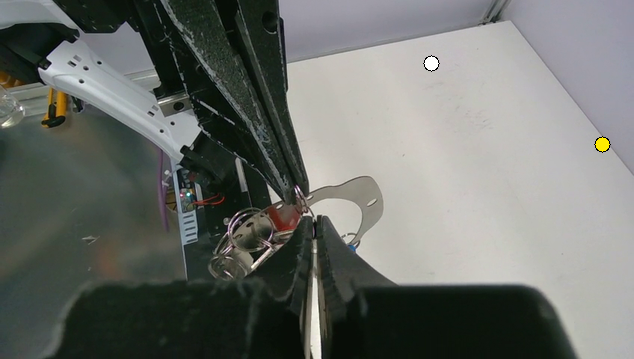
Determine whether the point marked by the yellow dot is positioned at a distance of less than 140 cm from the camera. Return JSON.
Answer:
{"answer": true}
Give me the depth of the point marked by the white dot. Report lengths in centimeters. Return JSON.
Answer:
{"answer_cm": 74.2}
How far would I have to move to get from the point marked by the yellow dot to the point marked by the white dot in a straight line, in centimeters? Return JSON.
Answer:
{"answer_cm": 39.2}
